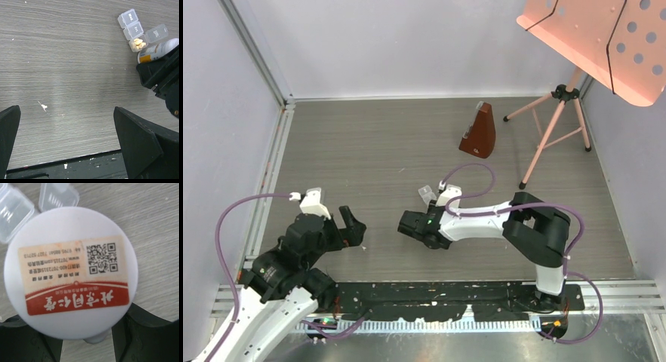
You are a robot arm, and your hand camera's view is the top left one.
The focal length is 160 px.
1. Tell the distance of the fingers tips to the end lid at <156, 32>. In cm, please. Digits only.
30.7
